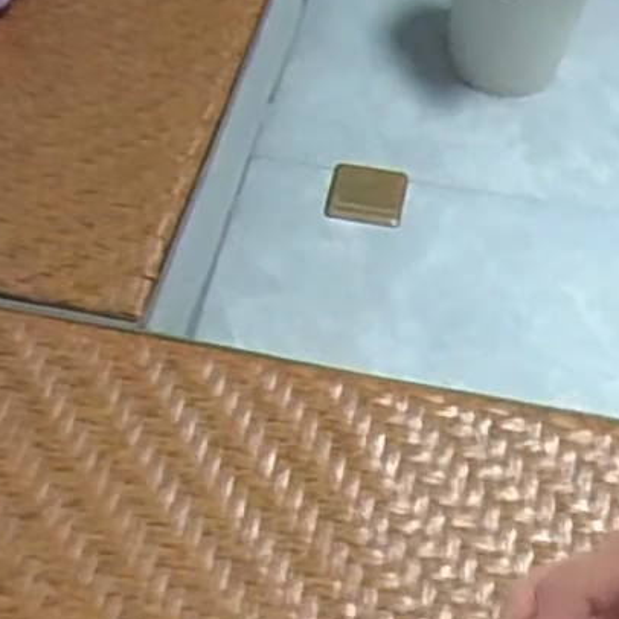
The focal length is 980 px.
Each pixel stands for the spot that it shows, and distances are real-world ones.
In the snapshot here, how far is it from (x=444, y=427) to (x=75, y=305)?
0.335 meters

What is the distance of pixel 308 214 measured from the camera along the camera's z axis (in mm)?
1522

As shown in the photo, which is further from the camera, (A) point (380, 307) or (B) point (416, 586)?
(A) point (380, 307)

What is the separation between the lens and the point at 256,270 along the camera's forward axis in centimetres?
141.2

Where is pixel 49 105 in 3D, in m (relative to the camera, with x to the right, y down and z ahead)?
(-0.264, -0.205, 1.017)

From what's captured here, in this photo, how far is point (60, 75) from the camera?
103.8cm

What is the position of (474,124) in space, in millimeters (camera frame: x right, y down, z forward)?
(276, -305, 1664)

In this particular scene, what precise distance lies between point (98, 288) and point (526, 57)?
3.740 ft

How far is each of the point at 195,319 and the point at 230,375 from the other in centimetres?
53.1

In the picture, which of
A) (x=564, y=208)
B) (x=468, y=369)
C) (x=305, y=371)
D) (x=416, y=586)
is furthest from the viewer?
(x=564, y=208)

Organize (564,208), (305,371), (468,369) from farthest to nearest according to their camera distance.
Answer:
(564,208) > (468,369) > (305,371)

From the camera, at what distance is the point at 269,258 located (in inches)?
56.35

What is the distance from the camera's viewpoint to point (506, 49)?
1.754m

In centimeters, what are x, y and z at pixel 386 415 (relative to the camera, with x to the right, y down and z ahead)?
(6.3, 8.8, 79.7)

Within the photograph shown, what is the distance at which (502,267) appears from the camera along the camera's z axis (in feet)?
4.804

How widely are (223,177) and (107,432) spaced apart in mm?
769

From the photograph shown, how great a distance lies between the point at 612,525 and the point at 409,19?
1318 millimetres

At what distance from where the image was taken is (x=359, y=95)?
162.3 cm

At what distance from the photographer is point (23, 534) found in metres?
0.722

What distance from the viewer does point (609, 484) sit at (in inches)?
30.42

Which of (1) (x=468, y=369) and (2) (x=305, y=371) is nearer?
(2) (x=305, y=371)

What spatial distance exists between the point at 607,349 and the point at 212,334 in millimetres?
560

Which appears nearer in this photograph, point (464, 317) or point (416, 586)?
point (416, 586)
